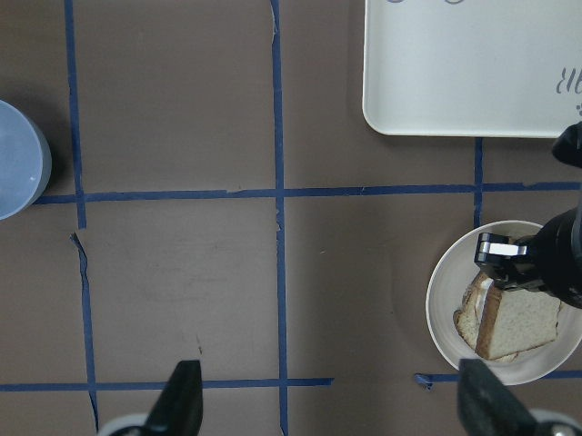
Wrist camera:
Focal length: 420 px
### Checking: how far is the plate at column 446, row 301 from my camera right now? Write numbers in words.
Fifty-two centimetres

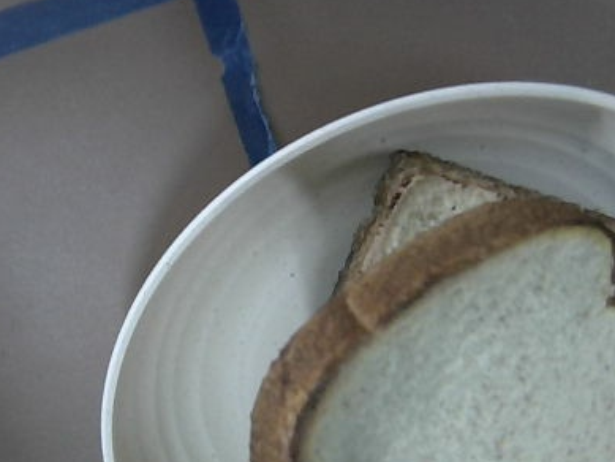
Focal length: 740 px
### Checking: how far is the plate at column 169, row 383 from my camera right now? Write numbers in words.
Twenty-one centimetres

